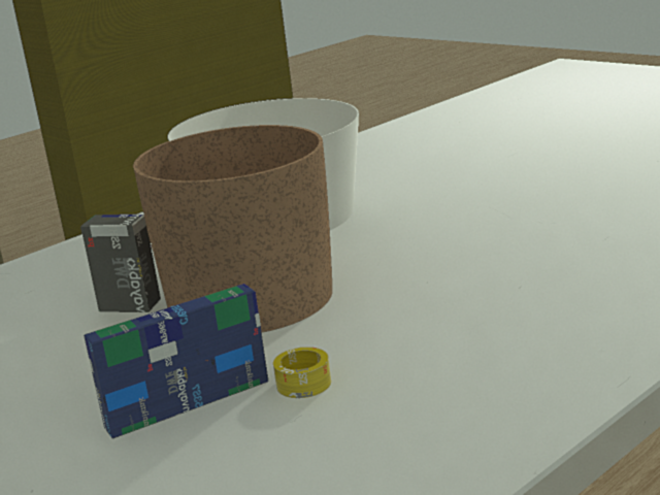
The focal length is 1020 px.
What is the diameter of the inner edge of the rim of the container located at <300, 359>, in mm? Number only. 24
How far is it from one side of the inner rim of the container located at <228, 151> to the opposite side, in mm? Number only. 124
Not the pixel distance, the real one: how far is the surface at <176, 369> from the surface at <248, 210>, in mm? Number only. 117
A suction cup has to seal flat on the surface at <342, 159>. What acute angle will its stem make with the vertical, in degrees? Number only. 81
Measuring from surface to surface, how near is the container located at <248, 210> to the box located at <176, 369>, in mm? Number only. 52
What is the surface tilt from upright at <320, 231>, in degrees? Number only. 3
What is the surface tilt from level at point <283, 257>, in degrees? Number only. 87
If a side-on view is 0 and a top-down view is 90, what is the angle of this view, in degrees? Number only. 22
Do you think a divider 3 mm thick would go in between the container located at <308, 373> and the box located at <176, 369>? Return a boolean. True
